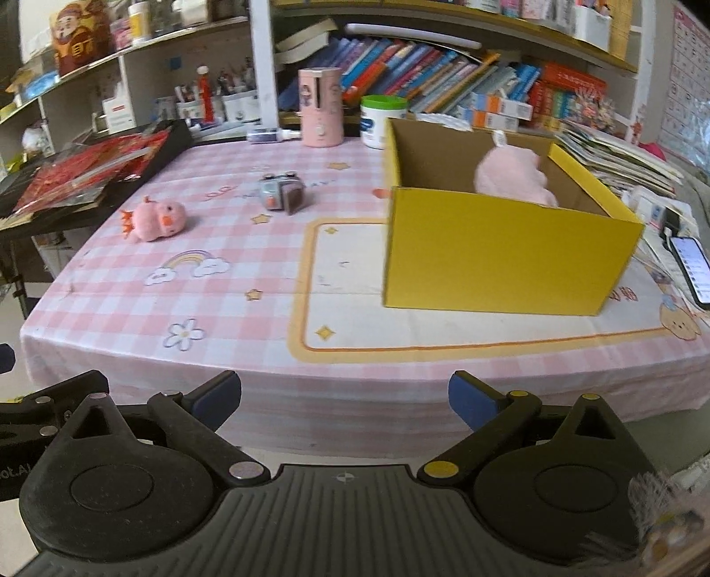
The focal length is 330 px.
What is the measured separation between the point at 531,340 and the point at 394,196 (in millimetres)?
185

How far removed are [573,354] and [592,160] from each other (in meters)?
0.486

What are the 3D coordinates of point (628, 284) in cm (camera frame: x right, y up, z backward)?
(39.1, 1.5, -32.8)

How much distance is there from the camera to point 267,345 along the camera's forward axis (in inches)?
10.89

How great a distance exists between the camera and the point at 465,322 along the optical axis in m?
0.292

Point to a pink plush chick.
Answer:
[155, 219]

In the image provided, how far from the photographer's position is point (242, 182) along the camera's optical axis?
51.9cm

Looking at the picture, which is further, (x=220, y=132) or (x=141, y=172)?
(x=220, y=132)

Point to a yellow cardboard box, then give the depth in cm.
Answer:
(506, 258), 25.1 cm

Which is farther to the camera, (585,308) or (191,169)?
(191,169)

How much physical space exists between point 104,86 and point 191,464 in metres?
1.386

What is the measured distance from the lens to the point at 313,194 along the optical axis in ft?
1.560

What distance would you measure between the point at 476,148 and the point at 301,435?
40.6cm

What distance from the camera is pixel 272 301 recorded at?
0.315 metres

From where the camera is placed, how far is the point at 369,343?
0.910 ft

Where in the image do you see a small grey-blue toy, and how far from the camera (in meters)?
(283, 192), 0.418 meters

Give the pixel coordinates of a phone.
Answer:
(692, 269)

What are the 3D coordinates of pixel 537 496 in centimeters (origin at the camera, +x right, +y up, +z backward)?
(3.5, -3.6, -4.3)

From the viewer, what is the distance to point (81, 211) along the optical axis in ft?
1.584

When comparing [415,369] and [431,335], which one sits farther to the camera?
[431,335]

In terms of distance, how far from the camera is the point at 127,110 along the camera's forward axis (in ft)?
2.291
